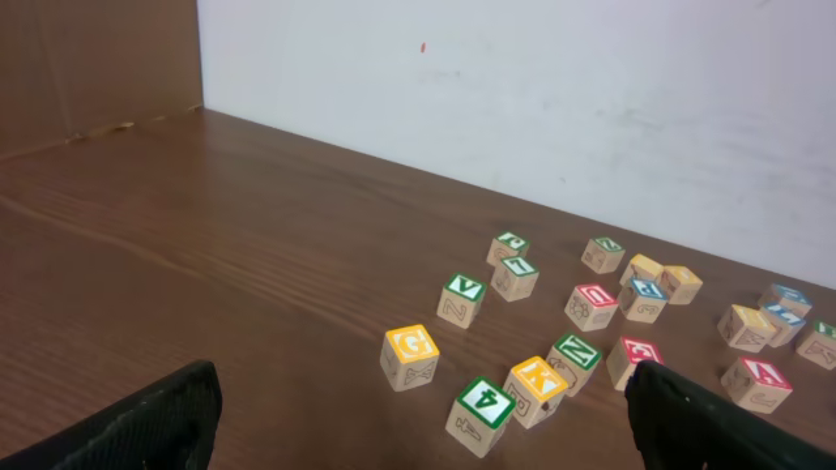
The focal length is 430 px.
finger-to-cube at pixel (755, 385) gap: 36cm
finger-to-block at pixel (483, 405) gap: 19cm
